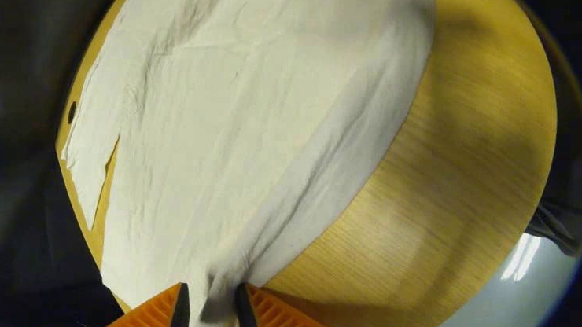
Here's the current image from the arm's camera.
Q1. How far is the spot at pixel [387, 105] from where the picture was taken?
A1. 4.2 inches

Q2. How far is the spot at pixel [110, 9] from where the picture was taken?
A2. 16.1 inches

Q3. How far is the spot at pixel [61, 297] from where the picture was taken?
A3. 14.8 inches

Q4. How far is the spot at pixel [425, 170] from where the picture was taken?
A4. 3.9 inches

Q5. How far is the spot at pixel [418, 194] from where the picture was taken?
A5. 3.9 inches

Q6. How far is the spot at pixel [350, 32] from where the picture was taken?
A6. 4.6 inches

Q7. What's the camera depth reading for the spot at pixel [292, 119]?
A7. 5.0 inches

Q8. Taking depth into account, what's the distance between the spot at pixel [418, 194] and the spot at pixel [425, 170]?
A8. 0.5 inches

